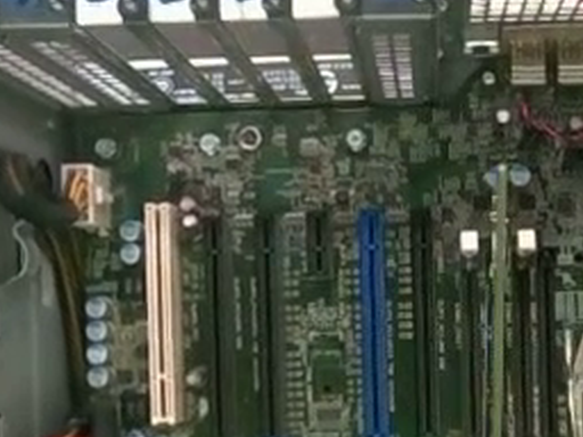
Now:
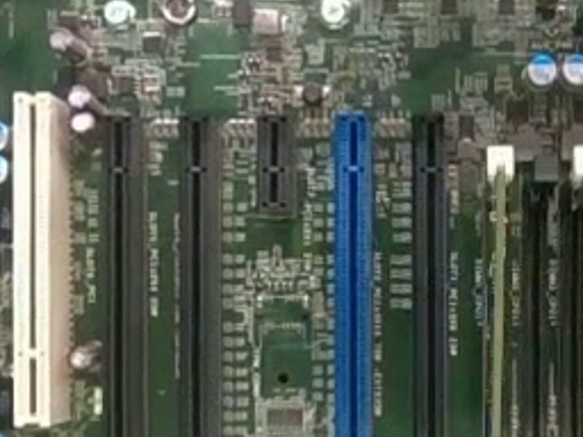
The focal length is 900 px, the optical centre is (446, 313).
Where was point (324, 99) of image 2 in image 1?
[350, 198]
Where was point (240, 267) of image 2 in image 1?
[296, 313]
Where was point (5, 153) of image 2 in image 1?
[138, 242]
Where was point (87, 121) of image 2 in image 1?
[192, 220]
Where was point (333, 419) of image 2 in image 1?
[362, 415]
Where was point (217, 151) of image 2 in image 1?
[279, 236]
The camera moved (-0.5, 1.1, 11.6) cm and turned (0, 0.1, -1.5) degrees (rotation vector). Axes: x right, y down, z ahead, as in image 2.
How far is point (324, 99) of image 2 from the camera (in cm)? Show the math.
Match in image 1: (350, 198)
Lens distortion: small
Without the rotation = (350, 198) rotated by (0, -0.1, 1.5) degrees = (351, 195)
Shift in y = 195 - 99 = 96 px
Pixels from centre = 195 - 313 = -118 px
Depth = (focal length * move down - pixels from centre * move ahead) / shift = (900 * 1.1 - (-118) * 11.6) / 96 = (990 - (-1368.8)) / 96 = 2358.8 / 96 = 24.6 cm
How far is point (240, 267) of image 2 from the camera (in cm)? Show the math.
Match in image 1: (296, 313)
Lens distortion: small
Without the rotation = (296, 313) rotated by (0, -0.1, 1.5) degrees = (294, 309)
Shift in x = 294 - 240 = 54 px
Pixels from centre = 294 - 446 = -152 px
Depth = (focal length * move right - pixels from centre * move ahead) / shift = (900 * (-0.5) - (-152) * 11.6) / 54 = (-450 - (-1763.2)) / 54 = 1313.2 / 54 = 24.3 cm
